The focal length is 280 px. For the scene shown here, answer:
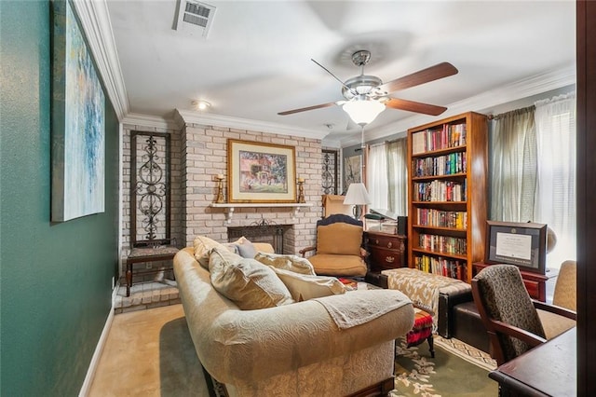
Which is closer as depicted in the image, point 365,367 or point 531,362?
point 531,362

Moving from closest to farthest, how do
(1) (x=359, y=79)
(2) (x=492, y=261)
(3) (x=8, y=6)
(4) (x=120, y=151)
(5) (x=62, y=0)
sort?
1. (3) (x=8, y=6)
2. (5) (x=62, y=0)
3. (1) (x=359, y=79)
4. (2) (x=492, y=261)
5. (4) (x=120, y=151)

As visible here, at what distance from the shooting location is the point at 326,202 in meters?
5.10

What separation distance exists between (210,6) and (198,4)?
0.07 meters

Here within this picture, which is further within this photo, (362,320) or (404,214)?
(404,214)

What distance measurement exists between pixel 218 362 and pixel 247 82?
8.37 ft

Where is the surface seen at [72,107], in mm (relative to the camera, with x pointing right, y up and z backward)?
(-1087, 437, -1358)

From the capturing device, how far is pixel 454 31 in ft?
6.63

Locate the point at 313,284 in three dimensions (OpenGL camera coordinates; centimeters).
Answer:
(9, -49, -159)

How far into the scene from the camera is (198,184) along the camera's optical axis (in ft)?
12.7

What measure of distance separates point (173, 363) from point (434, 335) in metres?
2.26

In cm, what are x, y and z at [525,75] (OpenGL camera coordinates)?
(222, 119, -275)

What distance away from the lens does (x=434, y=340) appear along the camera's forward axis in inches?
98.8

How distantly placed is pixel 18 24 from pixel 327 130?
4046mm

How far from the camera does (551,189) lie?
8.84 ft

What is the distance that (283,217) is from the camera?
455 centimetres

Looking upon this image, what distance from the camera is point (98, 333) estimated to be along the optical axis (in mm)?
2262

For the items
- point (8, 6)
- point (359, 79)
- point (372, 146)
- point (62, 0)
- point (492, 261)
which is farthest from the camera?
point (372, 146)

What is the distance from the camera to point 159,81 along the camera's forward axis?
2850 mm

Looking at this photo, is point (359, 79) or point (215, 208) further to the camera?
point (215, 208)

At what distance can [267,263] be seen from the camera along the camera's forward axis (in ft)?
6.52

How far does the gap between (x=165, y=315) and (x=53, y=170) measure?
7.96 feet

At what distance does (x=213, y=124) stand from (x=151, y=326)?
261cm
